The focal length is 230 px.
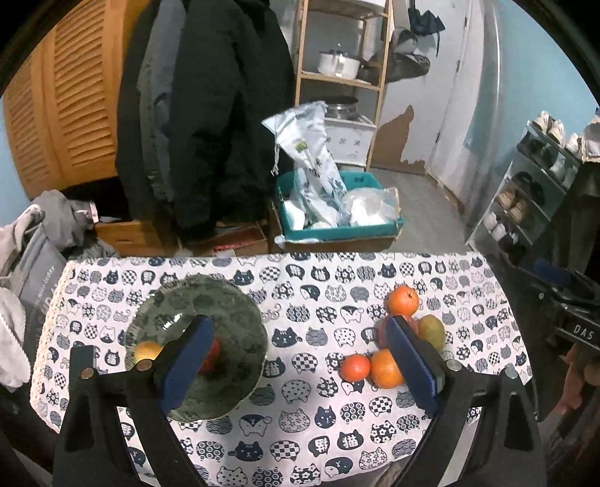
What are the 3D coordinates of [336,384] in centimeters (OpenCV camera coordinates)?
(5.8, 20.3, 31.1)

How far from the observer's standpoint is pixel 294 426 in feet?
0.823

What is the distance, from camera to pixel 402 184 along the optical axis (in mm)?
1582

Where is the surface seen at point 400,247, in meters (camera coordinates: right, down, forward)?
(0.524, -0.028, 1.099)

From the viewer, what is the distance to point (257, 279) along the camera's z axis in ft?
1.405

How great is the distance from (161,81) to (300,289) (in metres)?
0.561

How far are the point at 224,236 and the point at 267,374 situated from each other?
0.623 meters

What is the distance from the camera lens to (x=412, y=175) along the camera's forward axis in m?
1.723

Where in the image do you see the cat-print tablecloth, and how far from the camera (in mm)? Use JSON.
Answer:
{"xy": [300, 412], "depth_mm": 266}

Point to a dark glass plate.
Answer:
[225, 300]

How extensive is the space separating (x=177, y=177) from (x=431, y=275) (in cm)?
65.7

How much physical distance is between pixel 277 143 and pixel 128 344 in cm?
50.9

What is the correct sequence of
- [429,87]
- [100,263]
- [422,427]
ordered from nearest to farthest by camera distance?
[422,427], [100,263], [429,87]

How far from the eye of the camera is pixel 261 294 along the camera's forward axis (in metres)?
0.408

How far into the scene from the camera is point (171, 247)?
86.1 cm

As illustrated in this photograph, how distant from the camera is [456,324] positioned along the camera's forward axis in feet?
1.324

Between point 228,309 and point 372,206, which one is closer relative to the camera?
point 228,309

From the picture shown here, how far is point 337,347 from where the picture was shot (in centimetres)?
35.7

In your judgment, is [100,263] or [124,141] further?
[124,141]
